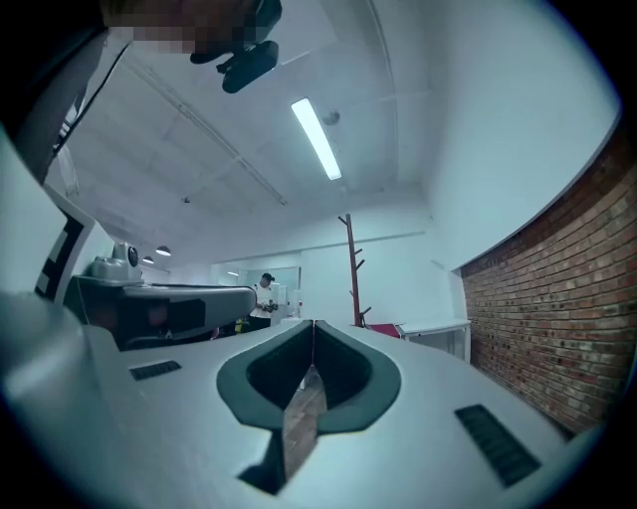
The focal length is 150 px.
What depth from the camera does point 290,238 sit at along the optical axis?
10.488 feet

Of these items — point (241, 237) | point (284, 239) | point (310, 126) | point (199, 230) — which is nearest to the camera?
point (310, 126)

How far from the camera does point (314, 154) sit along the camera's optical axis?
2294mm

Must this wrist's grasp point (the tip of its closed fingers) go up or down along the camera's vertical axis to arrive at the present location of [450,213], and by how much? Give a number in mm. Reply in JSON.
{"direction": "up", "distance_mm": 516}

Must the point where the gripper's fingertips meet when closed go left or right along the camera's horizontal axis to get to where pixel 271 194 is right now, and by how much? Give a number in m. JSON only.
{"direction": "left", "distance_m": 0.971}

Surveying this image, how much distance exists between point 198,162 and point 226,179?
0.70m

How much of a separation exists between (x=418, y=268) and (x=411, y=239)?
0.49m

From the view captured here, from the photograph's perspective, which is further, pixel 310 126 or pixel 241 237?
pixel 241 237

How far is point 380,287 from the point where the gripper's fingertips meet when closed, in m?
2.37

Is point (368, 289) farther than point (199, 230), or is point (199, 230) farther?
point (199, 230)

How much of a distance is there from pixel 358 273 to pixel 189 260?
222.09 inches

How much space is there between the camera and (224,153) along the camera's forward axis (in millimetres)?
2234

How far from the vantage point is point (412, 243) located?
2142mm

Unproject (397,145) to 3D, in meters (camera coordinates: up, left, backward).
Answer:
(1.470, -1.165, -1.720)

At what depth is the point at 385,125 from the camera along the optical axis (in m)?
1.56

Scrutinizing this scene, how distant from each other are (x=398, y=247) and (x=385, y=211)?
68.9cm

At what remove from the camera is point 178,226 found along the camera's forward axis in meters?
3.86

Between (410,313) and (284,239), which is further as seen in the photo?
(284,239)

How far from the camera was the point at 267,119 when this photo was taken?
1.68m

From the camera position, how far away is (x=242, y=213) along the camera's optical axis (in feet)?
14.06

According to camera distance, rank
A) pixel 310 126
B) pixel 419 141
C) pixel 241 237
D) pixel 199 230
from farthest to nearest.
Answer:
pixel 199 230 > pixel 241 237 > pixel 419 141 > pixel 310 126

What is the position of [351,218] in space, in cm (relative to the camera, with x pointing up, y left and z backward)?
(58.1, -68.1, -272.3)

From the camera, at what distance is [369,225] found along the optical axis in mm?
2533

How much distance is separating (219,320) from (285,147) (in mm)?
2724

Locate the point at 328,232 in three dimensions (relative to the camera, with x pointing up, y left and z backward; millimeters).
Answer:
(329, -261, -2844)

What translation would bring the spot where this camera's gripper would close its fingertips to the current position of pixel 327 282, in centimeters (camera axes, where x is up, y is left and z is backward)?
(-53.2, -22.7, -246.1)

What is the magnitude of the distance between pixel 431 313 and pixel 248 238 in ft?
13.72
